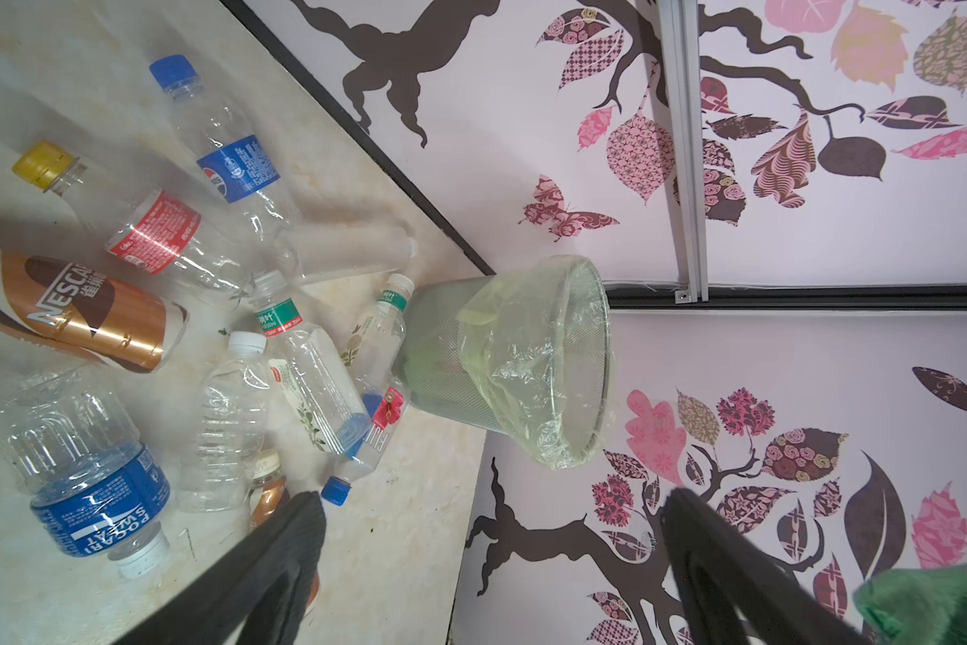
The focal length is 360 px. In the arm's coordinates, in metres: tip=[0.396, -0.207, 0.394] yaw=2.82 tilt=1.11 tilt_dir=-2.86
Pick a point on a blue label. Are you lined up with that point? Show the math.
Blue label: pixel (93, 520)
Spot straight below the gripper: (93, 399)
Gap right in the image: about 0.002 m
Gap up in the image: about -0.078 m
Image right, in the arm's axes = (cos(yaw), sin(yaw)) = (cos(2.82), sin(2.82)) = (-0.949, 0.316)
Image up, in the arm's axes = (-sin(yaw), cos(yaw)) = (-0.316, -0.949)
Move = gap right * image right + gap up * image up = 0.002 * (-0.949, 0.316) + (-0.078) * (-0.316, -0.949) = (0.023, 0.075) m
New position = tip + move = (0.396, -0.207) + (0.023, 0.075) = (0.419, -0.132) m
Distance to move = sqrt(0.023^2 + 0.075^2) = 0.078 m
Lined up (within 0.02 m)? 0.078 >= 0.02, so no
